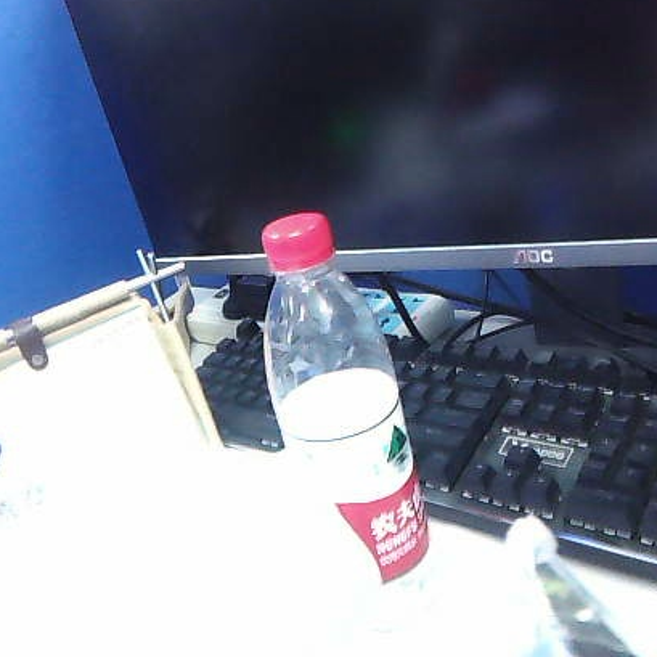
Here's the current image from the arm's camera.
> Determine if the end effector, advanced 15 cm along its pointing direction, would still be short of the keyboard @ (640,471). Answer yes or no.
Yes
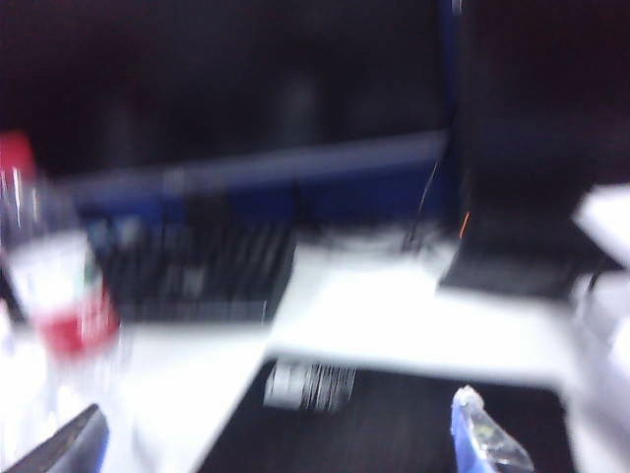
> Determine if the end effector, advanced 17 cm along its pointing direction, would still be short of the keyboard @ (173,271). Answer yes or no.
Yes
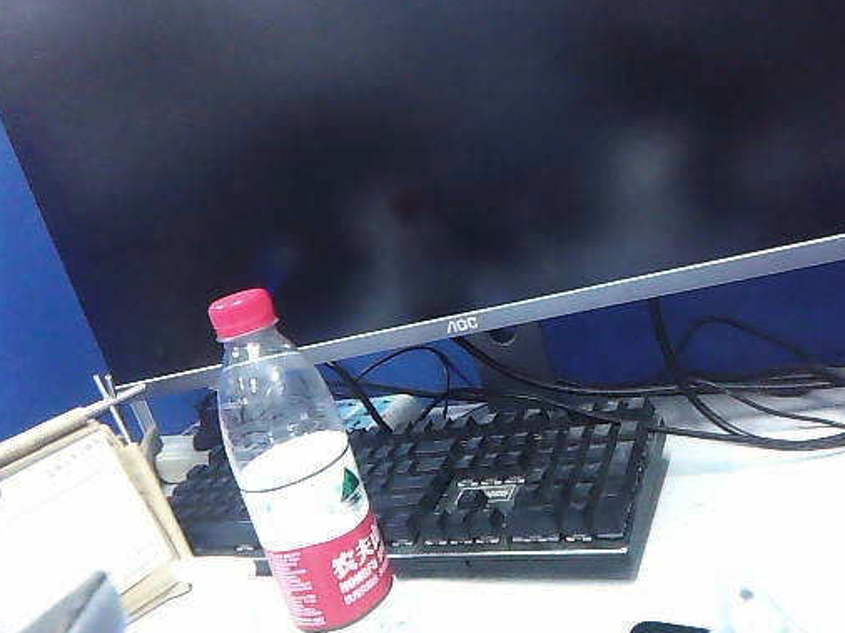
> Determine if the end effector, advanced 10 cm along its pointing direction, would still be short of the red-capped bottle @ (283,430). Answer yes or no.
Yes
